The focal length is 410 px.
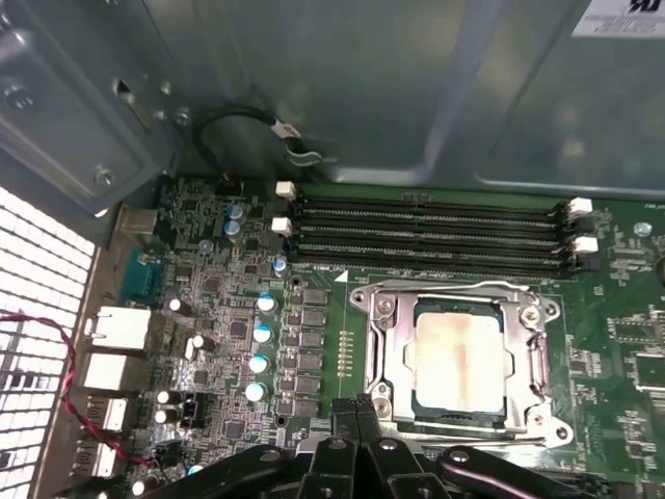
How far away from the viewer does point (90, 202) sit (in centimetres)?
16.5

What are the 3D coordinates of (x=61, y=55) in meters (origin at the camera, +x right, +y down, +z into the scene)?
(-0.077, -0.057, 0.117)

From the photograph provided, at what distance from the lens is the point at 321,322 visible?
0.651 feet

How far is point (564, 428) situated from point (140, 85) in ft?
0.746

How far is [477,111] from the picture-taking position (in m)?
0.167

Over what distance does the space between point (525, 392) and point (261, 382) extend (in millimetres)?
120

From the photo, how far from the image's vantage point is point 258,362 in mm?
189

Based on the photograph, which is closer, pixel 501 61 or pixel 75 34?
pixel 75 34

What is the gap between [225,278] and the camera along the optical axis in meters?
0.211

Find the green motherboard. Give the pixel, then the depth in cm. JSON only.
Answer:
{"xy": [208, 301], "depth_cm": 20.7}

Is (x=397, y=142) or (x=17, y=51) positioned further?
(x=397, y=142)

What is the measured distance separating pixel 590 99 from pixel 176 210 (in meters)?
0.199

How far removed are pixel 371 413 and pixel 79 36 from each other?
14.6cm

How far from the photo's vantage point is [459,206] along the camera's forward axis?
21.8 centimetres

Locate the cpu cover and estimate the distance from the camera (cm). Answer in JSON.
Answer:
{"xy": [387, 338], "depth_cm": 19.4}

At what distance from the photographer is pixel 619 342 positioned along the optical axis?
0.642 feet

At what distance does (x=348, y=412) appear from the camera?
138 millimetres

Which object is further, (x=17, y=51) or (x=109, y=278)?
(x=109, y=278)

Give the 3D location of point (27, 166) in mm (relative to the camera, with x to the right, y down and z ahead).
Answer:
(-101, -29, 136)
